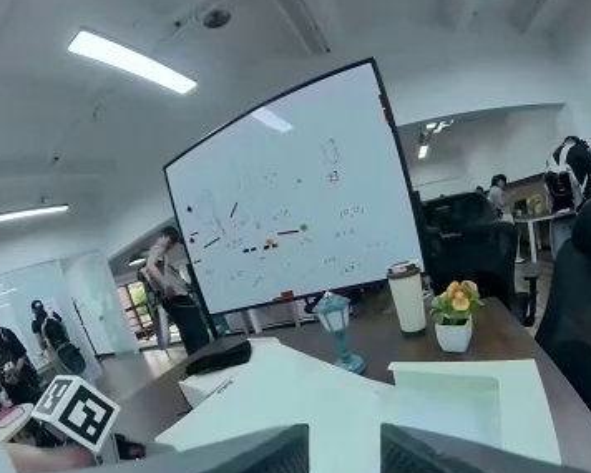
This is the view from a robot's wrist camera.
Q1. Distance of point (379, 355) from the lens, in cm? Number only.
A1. 51.9

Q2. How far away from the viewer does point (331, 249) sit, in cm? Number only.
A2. 105.9

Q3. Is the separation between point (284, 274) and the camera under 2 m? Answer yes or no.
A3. yes

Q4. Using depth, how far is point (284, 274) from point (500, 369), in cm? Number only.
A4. 98.4

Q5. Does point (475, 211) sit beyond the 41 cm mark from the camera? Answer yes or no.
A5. yes

